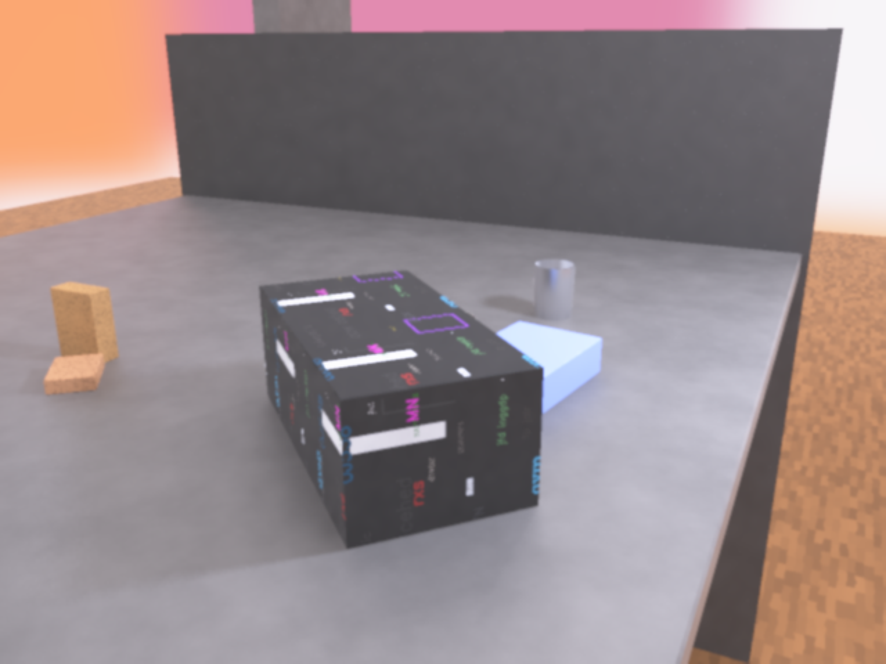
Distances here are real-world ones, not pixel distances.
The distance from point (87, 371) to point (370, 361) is 0.339 metres.
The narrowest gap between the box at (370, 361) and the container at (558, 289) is 0.207 metres.
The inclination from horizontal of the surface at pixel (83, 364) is 0°.
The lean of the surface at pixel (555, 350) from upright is 90°.
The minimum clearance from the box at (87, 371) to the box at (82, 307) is 0.005 metres.
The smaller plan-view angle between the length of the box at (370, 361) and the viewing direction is 22°.
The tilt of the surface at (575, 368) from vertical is 0°.
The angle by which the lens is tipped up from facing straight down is 71°.
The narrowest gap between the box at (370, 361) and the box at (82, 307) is 0.185 metres.
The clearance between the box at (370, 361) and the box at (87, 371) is 0.152 metres.
